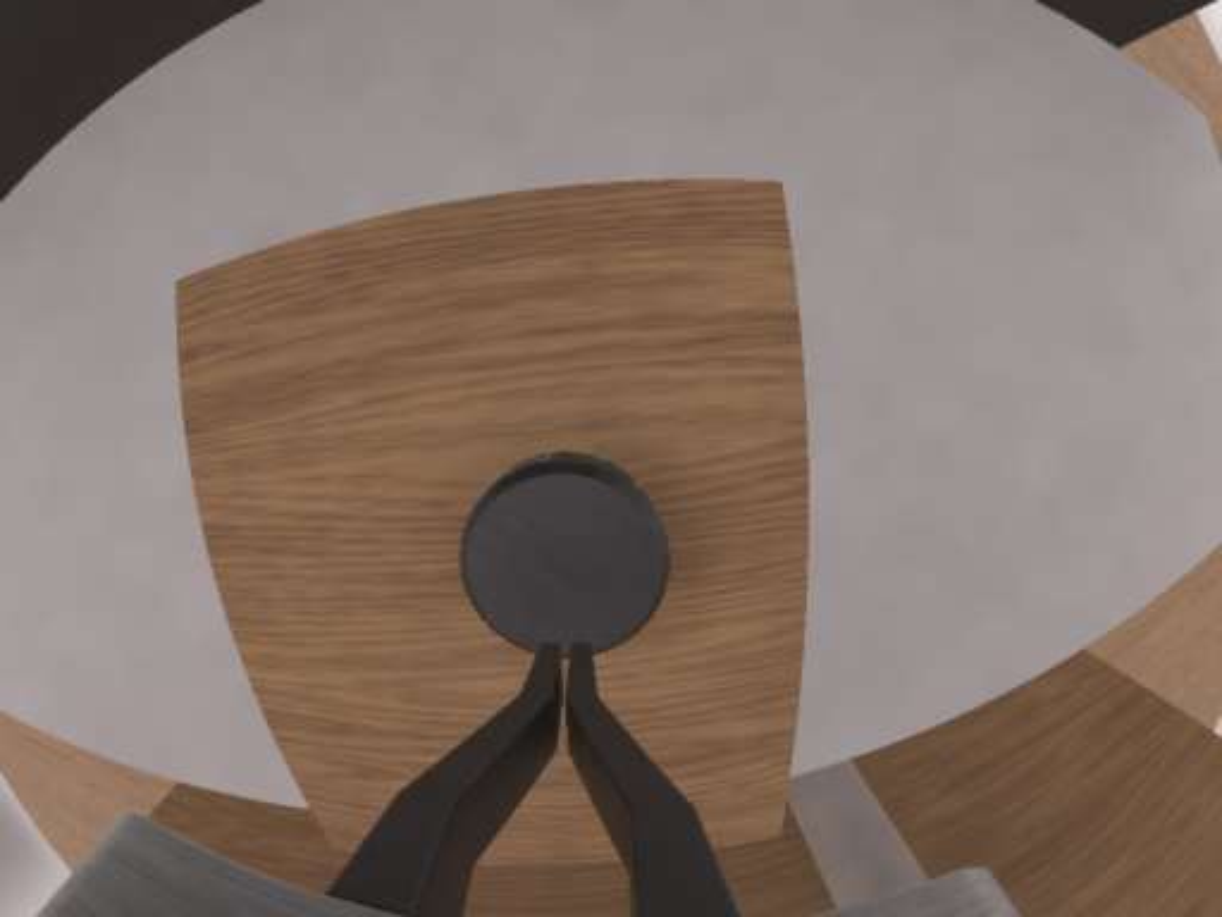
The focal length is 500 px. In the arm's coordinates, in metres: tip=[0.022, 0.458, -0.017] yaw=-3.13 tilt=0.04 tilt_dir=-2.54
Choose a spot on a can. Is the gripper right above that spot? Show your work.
Can: at (564, 555)
Spot straight below the gripper: (574, 565)
Error right in the image ≈ -0.004 m
Error up in the image ≈ 0.004 m
Image right, in the arm's axes = (cos(yaw), sin(yaw)) = (cos(-3.13), sin(-3.13)) = (-1.000, -0.012)
Image up, in the arm's axes = (-sin(yaw), cos(yaw)) = (0.012, -1.000)
Move = error right × image right + error up × image up = -0.004 × (-1.000, -0.012) + 0.004 × (0.012, -1.000) = (0.004, -0.004) m
Target = tip + move = (0.022, 0.458) + (0.004, -0.004) = (0.026, 0.454) m
Distance to move = √(0.004² + (-0.004)²) = 0.006 m
Lined up (within 0.02 m)? 0.006 < 0.02, so yes
